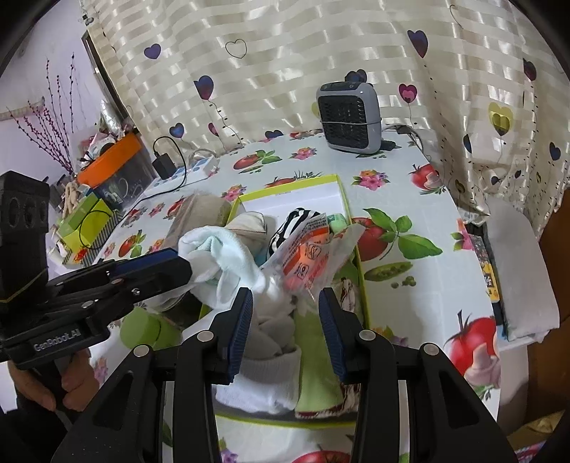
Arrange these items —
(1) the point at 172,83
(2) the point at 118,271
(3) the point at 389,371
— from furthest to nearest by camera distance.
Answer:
(1) the point at 172,83
(2) the point at 118,271
(3) the point at 389,371

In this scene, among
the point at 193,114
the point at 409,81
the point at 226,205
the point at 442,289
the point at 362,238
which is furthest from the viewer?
the point at 193,114

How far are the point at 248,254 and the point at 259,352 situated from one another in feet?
0.242

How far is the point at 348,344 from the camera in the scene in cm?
7.2

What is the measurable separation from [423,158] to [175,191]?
575 millimetres

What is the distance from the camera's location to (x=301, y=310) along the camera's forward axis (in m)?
0.166

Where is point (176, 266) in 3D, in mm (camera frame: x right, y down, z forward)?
(-68, 17, 126)

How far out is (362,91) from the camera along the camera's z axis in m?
0.271

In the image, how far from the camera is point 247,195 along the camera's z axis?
31.7 cm

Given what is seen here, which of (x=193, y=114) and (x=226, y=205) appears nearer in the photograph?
(x=226, y=205)

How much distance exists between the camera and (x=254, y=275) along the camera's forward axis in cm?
16.3

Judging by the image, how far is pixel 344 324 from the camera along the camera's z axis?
0.277 feet

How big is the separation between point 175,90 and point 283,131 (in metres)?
0.325

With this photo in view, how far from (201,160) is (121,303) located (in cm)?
53.0

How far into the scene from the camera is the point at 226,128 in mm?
532

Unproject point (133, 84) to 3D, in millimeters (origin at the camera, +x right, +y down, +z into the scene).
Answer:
(-428, -442, 393)

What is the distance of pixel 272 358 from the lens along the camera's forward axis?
0.122 meters

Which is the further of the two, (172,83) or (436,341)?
(172,83)

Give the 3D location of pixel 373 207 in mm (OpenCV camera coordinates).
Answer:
(118, -42, 269)

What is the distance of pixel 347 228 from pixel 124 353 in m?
0.339

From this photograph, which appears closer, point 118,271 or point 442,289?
point 118,271

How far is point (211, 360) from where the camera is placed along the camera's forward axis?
68 millimetres

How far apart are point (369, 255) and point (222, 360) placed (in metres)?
0.194
